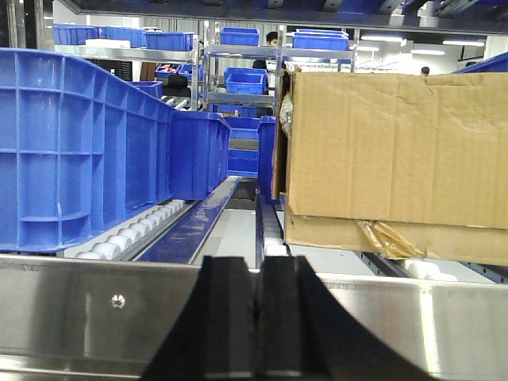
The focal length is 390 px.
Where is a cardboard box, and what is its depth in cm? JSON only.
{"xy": [389, 159], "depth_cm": 41.1}
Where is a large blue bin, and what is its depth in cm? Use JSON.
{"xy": [71, 151], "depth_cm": 33.3}
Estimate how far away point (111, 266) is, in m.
0.259
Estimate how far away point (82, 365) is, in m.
0.251
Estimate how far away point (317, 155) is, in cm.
41.9
